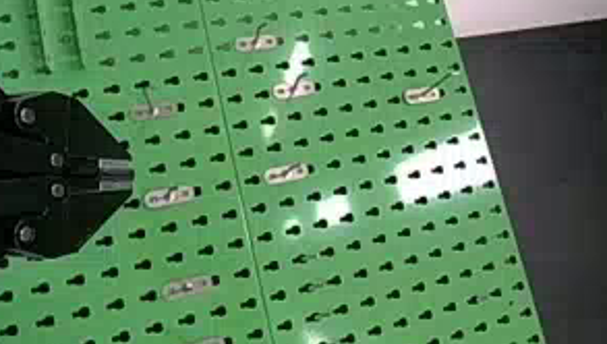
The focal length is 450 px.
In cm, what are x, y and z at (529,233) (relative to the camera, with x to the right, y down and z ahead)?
(47.7, 12.9, 93.3)

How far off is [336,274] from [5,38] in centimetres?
67.7

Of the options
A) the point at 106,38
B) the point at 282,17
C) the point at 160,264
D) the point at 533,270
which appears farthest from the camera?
the point at 533,270

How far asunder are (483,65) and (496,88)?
0.187ft

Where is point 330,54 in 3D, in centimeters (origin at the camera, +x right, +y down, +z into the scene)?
(5.1, -22.2, 85.1)

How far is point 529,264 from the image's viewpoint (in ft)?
3.024

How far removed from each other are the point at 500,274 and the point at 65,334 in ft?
2.452

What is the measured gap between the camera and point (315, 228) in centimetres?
77.7

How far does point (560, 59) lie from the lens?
1.024 m

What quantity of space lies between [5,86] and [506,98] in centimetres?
96.1

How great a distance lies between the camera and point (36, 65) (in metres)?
0.738

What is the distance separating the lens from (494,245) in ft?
2.765

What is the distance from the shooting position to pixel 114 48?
76.7 centimetres

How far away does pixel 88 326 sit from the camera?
2.222ft

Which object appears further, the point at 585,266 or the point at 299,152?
the point at 585,266

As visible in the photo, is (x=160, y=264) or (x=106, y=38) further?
(x=106, y=38)

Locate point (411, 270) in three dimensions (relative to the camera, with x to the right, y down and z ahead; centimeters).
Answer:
(19.3, 17.7, 80.0)

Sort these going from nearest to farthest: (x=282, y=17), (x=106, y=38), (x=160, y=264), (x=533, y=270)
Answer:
(x=160, y=264), (x=106, y=38), (x=282, y=17), (x=533, y=270)

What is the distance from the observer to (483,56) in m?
0.980

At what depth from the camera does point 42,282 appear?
2.217 feet

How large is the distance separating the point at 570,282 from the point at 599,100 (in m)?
0.430

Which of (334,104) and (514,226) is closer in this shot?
(334,104)

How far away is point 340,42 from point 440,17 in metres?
0.229
